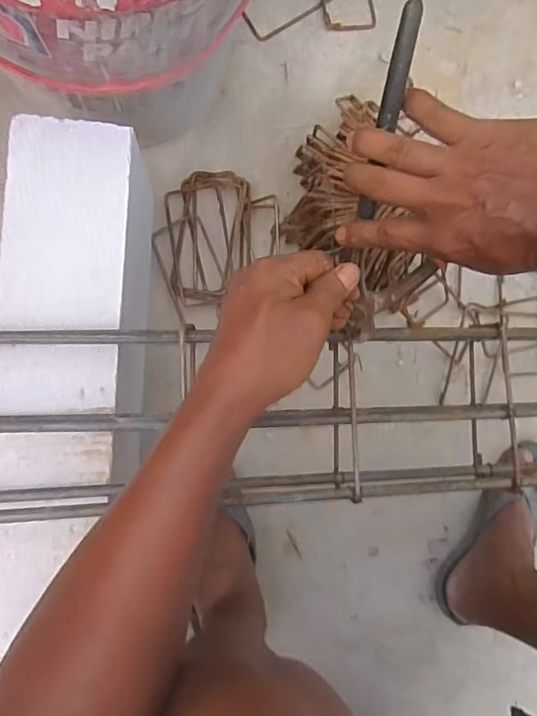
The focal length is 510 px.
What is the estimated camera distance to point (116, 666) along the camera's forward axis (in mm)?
251

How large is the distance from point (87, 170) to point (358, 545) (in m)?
0.575

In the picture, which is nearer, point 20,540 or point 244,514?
point 20,540

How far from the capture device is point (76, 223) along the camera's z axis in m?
0.453

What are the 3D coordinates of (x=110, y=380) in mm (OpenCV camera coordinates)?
(-137, 19, 457)

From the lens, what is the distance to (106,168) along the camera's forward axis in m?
0.453

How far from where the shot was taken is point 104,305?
457 mm

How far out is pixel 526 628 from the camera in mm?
569

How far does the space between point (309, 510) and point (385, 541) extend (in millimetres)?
120

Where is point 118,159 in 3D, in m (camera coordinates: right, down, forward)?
(-0.133, -0.176, 0.454)

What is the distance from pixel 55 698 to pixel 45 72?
466mm

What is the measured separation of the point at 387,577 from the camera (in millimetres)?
725

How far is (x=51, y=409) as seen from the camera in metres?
0.447

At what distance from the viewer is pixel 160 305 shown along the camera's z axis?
2.188 feet

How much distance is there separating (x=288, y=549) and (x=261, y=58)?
66.7 cm

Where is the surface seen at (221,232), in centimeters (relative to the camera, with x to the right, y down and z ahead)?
(-5.9, -16.0, 65.1)

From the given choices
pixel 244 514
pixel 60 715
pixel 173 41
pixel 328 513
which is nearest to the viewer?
pixel 60 715

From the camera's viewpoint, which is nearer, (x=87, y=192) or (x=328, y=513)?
(x=87, y=192)

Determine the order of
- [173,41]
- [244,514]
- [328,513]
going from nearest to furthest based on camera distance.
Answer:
[173,41] → [244,514] → [328,513]

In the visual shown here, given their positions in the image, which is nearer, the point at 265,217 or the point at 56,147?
the point at 56,147

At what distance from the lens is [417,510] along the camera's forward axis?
2.409 feet

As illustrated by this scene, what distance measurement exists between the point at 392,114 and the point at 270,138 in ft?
1.346

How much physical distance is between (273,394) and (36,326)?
25.8 centimetres
